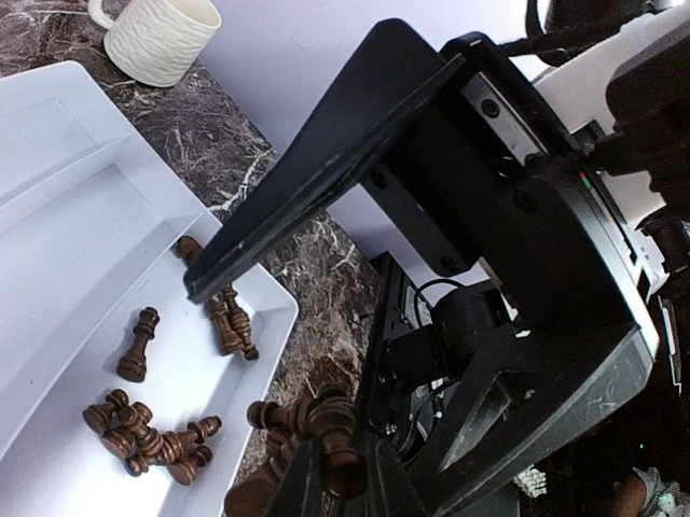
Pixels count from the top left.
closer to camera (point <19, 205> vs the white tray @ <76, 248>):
point <19, 205>
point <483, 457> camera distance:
83 mm
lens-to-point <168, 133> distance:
310 mm
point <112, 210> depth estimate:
223 mm
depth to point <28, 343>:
141 mm
